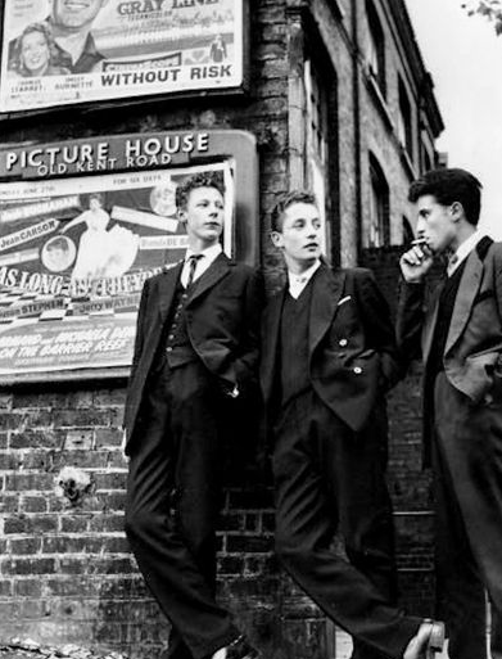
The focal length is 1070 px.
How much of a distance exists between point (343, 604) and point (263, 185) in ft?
8.70

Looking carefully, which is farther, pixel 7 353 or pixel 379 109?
pixel 379 109

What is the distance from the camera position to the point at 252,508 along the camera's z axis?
583 centimetres

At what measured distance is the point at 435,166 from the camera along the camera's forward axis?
1915 cm

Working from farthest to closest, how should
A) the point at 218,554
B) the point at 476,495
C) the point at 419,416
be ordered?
1. the point at 419,416
2. the point at 218,554
3. the point at 476,495

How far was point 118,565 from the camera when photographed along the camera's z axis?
598 cm

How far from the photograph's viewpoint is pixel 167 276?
5.36 meters

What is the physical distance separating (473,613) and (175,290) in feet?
6.70

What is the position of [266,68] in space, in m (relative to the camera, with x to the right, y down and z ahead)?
(0.09, -1.54, 6.33)

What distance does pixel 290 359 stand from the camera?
16.0 feet

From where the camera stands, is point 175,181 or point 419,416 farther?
point 419,416

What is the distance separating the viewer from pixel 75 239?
6463 millimetres

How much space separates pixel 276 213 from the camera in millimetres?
5269

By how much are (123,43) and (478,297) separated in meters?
3.07

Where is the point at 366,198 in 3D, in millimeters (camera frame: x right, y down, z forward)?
(1212, -1374, 11245)

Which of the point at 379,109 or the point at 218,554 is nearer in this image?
the point at 218,554

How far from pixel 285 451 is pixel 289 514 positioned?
0.28 metres

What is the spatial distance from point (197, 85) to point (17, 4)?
1451mm

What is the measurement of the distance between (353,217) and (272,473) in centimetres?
552

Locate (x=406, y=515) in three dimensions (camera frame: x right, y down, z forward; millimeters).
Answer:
(1557, 1866, 10789)

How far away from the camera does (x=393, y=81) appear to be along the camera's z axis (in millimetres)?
14570

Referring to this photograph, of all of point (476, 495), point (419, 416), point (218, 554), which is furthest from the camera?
point (419, 416)

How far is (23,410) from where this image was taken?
20.9 feet
